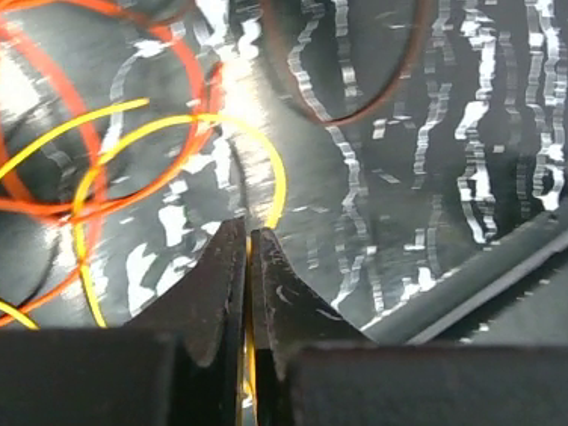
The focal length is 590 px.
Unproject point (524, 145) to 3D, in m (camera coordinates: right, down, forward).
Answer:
(0.129, -0.036, 0.318)

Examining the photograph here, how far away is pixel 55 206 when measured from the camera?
180 millimetres

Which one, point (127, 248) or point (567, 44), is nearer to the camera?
point (127, 248)

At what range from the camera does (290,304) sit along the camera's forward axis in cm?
9.5

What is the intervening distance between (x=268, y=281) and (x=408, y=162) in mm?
177

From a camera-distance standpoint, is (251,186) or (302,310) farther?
(251,186)

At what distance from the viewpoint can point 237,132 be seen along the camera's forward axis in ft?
0.695

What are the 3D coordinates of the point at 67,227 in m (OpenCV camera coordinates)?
(-0.069, 0.004, 0.184)

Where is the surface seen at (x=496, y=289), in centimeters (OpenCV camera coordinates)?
(12.2, 4.4, 35.0)

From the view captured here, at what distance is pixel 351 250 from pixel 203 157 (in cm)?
8.7

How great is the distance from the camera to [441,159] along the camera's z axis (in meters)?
0.281

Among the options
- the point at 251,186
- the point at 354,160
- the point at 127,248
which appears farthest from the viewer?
the point at 354,160

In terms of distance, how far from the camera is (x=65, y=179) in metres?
0.180

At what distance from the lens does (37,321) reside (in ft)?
0.613

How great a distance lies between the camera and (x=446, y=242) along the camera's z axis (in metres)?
0.299

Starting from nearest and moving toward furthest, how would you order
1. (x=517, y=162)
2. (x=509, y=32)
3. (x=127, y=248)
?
(x=127, y=248)
(x=509, y=32)
(x=517, y=162)

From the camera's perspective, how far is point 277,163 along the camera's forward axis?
226mm

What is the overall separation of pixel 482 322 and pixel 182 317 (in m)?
0.281

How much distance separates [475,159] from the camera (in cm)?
29.6

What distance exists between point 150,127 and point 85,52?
0.032 meters

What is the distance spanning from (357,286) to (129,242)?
112 millimetres

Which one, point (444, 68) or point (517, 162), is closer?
point (444, 68)

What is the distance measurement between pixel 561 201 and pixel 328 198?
0.594ft
